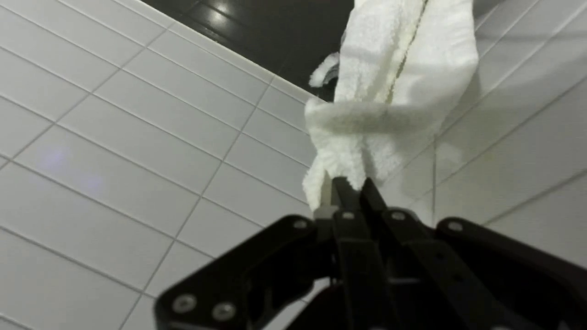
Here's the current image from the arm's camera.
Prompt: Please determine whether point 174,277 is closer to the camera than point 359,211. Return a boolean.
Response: false

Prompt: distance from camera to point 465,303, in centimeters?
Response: 7.6 centimeters

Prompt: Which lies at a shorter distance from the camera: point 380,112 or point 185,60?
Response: point 380,112

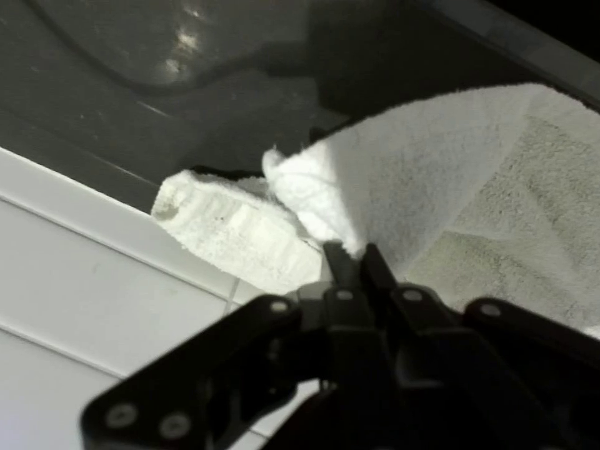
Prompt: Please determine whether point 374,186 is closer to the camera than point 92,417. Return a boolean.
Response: false

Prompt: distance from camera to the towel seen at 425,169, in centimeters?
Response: 17.2 centimeters

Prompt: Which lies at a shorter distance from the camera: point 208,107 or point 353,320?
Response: point 353,320

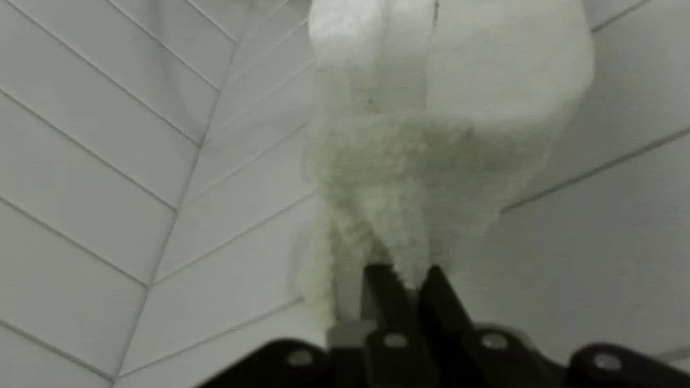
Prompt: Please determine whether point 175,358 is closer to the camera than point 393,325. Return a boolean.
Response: false

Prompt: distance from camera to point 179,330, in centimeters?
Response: 38.0 centimeters

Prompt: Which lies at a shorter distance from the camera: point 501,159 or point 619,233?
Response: point 501,159

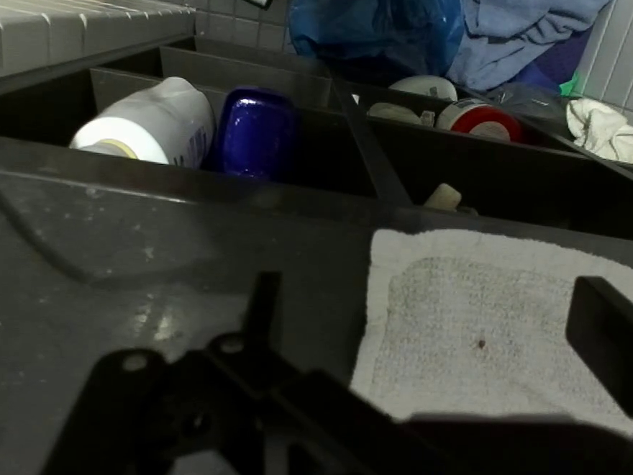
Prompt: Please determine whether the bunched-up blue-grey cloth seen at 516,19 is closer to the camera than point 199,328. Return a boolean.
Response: false

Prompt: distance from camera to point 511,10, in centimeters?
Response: 96.2 centimeters

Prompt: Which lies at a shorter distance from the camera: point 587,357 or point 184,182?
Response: point 587,357

